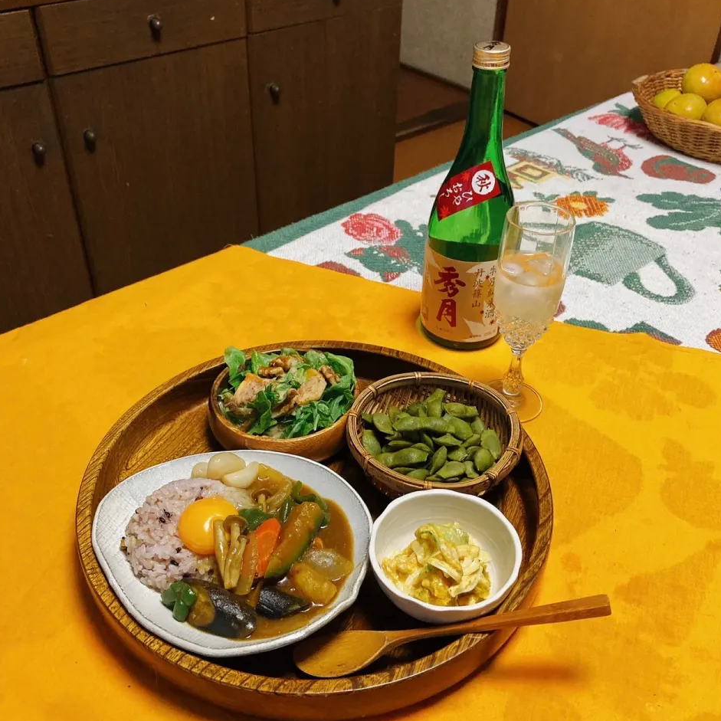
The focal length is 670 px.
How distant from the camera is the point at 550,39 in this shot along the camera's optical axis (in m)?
3.71

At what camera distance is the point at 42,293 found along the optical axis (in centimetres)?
209

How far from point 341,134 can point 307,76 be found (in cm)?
29

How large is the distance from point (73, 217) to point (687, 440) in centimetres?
180

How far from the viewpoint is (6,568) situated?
0.73 meters

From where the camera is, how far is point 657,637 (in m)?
0.68

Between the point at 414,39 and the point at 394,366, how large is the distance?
13.3 ft

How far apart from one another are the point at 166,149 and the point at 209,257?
1011 mm

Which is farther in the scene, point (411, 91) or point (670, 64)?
point (411, 91)

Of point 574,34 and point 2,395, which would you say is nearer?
point 2,395

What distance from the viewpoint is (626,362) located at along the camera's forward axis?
103cm

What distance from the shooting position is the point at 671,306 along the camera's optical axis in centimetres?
118

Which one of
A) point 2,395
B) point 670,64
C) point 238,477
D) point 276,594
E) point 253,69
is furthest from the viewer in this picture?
point 670,64

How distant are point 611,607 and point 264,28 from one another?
2.04m

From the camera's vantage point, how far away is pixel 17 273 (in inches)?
78.8

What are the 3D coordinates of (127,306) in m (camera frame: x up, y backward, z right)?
(0.09, -1.14, -0.39)

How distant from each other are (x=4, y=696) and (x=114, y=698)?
10 centimetres

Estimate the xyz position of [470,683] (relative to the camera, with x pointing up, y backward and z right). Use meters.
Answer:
(-0.31, -0.64, 0.10)

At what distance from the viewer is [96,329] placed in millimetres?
1087

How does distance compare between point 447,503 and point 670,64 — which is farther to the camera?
point 670,64

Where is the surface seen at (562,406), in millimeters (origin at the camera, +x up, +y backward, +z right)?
(-65, -958, 287)

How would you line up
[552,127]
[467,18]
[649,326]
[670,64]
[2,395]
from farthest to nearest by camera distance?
[467,18] > [670,64] > [552,127] > [649,326] > [2,395]

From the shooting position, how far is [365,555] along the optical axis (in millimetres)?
702
